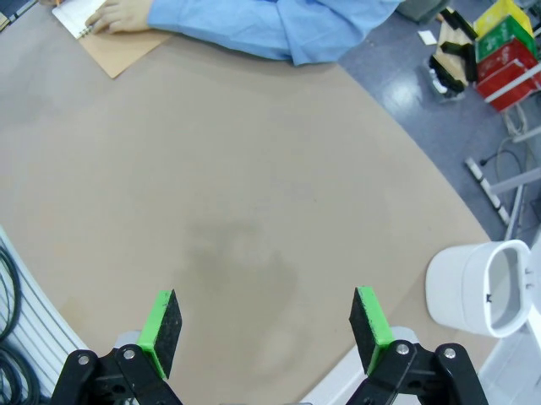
I wonder if the point at (x=182, y=20) is further away from the camera than the white cylindrical bin at (x=473, y=287). Answer yes or no.
Answer: yes
Checking: how far is the point at (x=271, y=369) from my camera right now in mm?
Answer: about 391 mm
How far into the scene is the point at (x=451, y=189), counting from the camera in mm?
Answer: about 477 mm
Estimate how far from the lens the point at (x=137, y=159) is. Report lengths in mm.
Answer: about 407 mm
From this vantage point, how far off is the point at (x=441, y=354) in mm?
Answer: about 81 mm
How far is the point at (x=82, y=76) from me, looking through this camera in mm?
Answer: about 410 mm
Checking: how far is the point at (x=274, y=358) from my camera right now in mm?
Answer: about 394 mm
